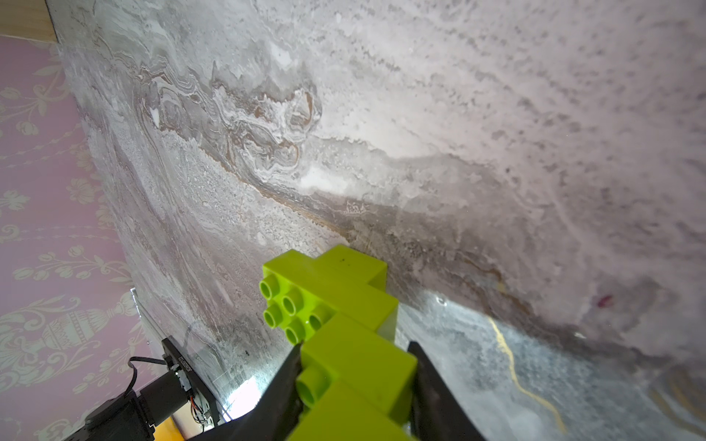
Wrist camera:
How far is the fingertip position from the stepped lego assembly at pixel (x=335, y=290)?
2.4 cm
